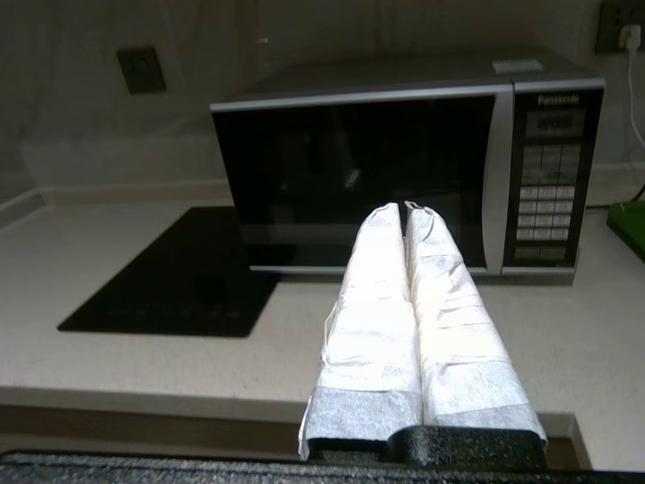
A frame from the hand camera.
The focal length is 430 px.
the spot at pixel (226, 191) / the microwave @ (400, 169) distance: 63.3 centimetres.
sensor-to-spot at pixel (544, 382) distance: 46.6 centimetres.
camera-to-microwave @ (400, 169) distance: 56.6 centimetres.
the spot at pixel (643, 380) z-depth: 44.7 centimetres.
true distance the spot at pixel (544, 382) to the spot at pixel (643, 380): 10.7 centimetres.
